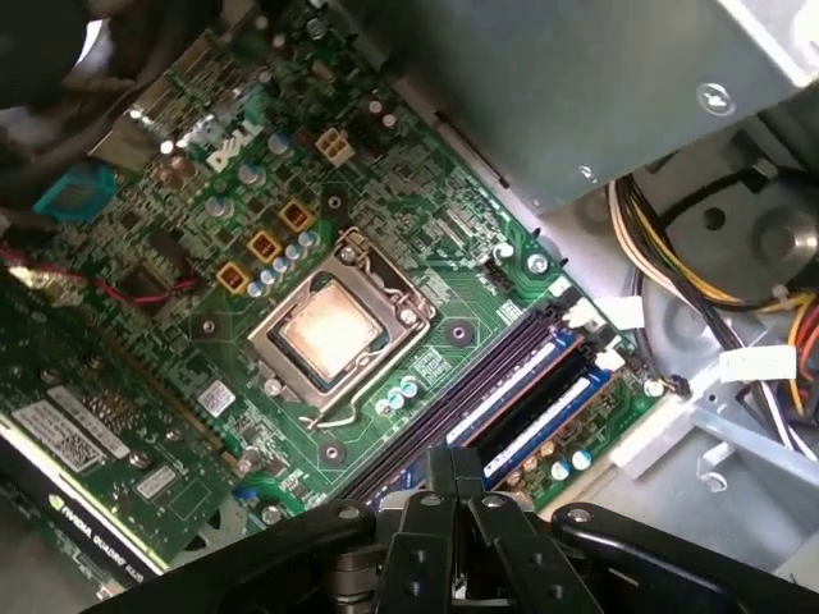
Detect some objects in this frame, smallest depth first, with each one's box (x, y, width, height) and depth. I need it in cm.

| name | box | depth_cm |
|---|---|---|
| black cooling fan | [0, 0, 220, 207] | 13.3 |
| multicolored wire bundle | [608, 171, 208, 288] | 20.3 |
| red wire | [0, 248, 196, 56] | 20.4 |
| silver CPU processor | [248, 228, 187, 189] | 20.8 |
| green computer motherboard | [0, 1, 653, 571] | 20.8 |

